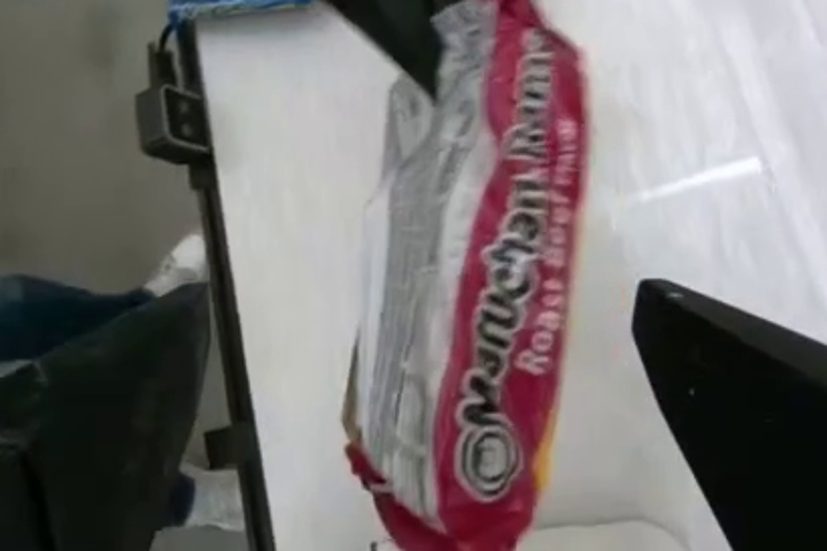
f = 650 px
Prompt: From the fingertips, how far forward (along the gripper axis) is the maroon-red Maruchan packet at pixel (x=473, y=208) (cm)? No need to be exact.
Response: approximately 3 cm

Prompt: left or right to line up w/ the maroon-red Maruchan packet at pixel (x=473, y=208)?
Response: right

